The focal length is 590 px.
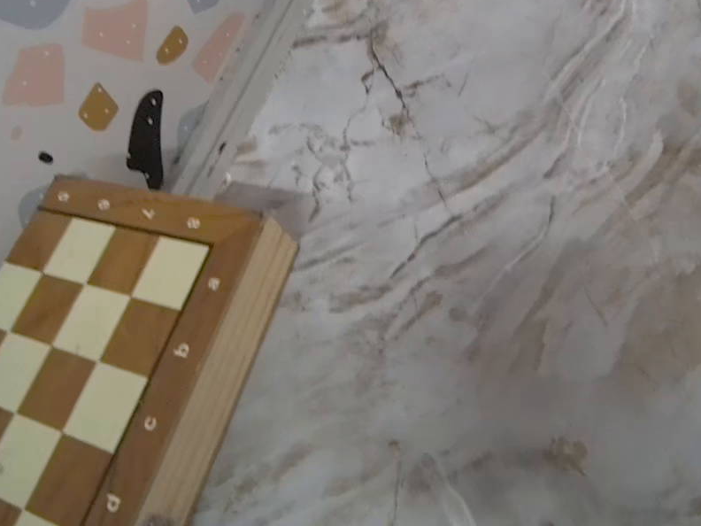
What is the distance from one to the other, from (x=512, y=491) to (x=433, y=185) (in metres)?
0.121

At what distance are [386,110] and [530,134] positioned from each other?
0.238 ft

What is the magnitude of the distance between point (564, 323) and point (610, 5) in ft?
0.501

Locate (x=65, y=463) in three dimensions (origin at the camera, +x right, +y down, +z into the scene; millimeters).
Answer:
(-98, 66, 228)

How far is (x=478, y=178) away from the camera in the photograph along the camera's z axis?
25.0 centimetres

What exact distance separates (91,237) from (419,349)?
0.496 ft

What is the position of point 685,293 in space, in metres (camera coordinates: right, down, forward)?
(0.120, 0.010, 0.198)

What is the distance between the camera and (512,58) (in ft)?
0.893

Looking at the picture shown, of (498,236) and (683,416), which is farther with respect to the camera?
(498,236)

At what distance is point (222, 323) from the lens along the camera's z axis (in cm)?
23.1

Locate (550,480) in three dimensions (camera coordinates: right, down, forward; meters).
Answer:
(0.067, 0.067, 0.191)

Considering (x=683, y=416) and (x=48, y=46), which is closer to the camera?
(x=683, y=416)

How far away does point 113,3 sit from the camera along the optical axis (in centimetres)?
34.9

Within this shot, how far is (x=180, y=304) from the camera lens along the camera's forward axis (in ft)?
0.790

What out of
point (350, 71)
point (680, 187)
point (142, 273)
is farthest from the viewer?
point (350, 71)

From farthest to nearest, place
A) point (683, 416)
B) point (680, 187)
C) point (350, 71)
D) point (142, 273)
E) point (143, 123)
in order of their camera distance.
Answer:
point (143, 123) > point (350, 71) > point (142, 273) > point (680, 187) > point (683, 416)

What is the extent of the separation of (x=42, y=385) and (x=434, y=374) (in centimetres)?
15.1

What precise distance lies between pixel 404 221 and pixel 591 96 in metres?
0.097

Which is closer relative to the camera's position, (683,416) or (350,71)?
(683,416)

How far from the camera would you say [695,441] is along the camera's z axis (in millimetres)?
179

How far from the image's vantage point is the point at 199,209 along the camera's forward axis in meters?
0.259

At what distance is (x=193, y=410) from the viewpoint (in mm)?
226

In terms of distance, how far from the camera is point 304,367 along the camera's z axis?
243 millimetres
